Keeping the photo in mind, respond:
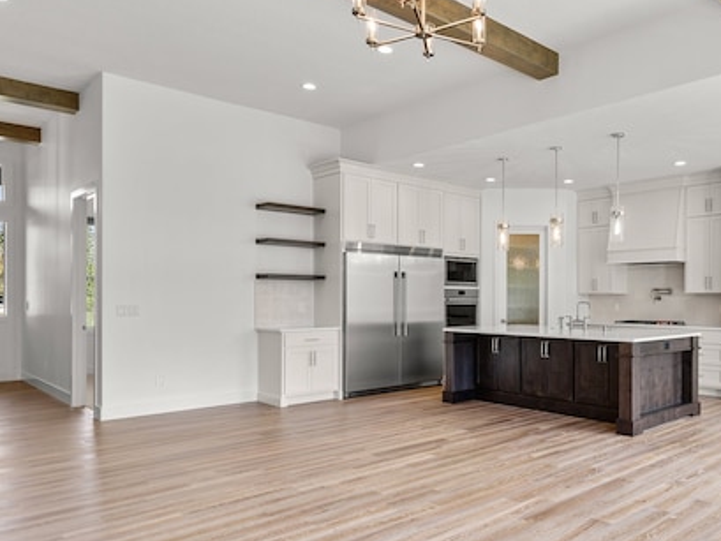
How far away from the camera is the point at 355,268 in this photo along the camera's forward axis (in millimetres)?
7410

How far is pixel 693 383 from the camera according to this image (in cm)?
567

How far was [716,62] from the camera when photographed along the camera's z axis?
4.19 metres

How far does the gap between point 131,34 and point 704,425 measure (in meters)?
6.05

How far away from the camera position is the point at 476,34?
3.20 meters

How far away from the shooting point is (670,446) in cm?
453

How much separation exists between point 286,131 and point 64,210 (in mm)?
2773

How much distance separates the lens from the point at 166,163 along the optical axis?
6.73 m

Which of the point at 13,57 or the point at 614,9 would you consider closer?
the point at 614,9

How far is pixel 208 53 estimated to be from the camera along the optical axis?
18.7 ft

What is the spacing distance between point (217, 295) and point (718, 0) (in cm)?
544

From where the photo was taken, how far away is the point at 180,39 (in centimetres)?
540

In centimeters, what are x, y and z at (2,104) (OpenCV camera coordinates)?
(-406, -189, 769)

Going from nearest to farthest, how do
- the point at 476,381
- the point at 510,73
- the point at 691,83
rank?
the point at 691,83 → the point at 510,73 → the point at 476,381

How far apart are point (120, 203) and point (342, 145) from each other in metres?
2.88

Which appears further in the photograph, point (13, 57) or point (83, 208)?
point (83, 208)

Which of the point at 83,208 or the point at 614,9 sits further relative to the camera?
the point at 83,208

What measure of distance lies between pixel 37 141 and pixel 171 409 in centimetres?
441

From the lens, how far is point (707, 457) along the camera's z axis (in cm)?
420

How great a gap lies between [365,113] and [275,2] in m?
2.77

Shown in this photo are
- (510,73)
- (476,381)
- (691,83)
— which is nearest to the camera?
(691,83)

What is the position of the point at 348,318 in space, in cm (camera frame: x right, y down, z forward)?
(-12, 57, 733)

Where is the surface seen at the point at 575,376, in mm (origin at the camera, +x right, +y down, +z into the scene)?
(2107, 1037, 5751)
